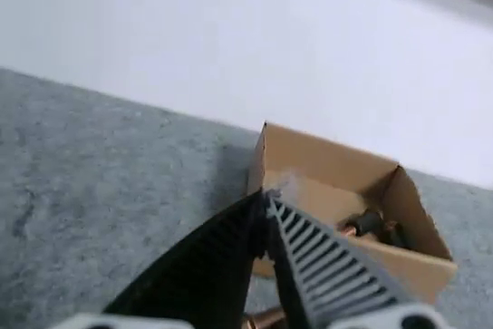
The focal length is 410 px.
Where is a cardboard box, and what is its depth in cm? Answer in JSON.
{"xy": [341, 180], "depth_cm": 42.5}
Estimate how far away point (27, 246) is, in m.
0.250
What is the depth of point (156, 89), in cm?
45.0
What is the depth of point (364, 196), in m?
0.437
